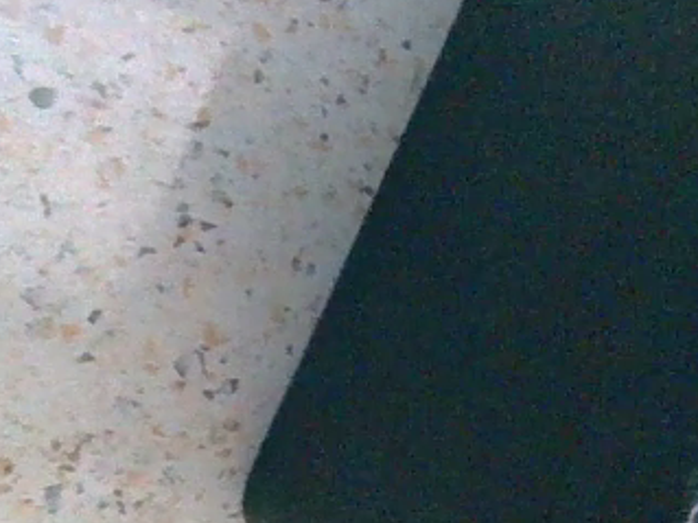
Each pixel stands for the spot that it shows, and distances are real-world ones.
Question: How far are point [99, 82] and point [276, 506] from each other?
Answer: about 7.1 cm

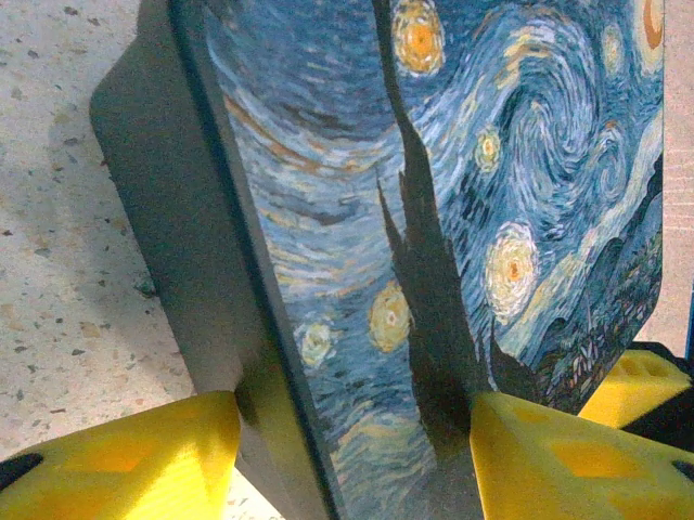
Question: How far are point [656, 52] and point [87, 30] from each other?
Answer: about 17.3 cm

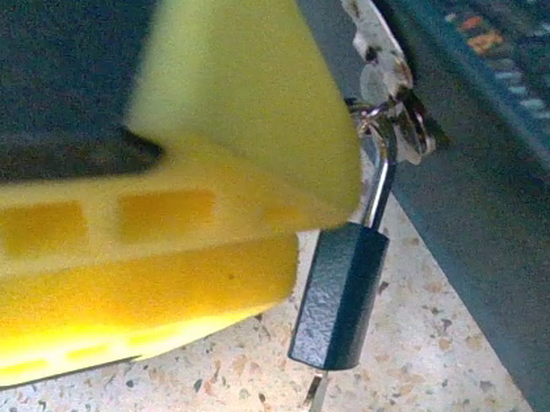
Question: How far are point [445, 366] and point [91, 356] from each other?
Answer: about 7.7 cm

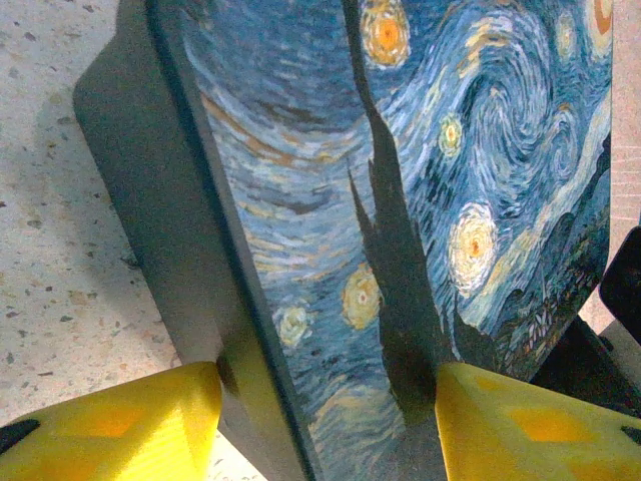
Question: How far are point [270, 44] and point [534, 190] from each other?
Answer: about 9.4 cm

